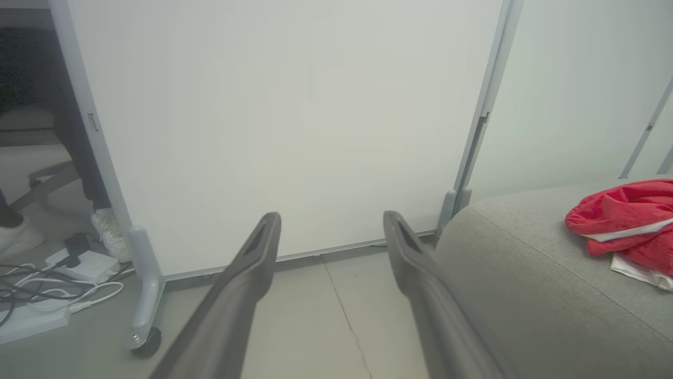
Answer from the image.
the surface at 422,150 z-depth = 79.6 cm
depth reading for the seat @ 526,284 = 44.8 cm
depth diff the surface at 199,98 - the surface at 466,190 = -40.8 cm
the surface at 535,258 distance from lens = 44.8 cm
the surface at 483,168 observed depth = 92.8 cm
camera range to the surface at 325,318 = 70.2 cm
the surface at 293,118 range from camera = 61.9 cm
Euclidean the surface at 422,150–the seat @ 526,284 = 46.9 cm
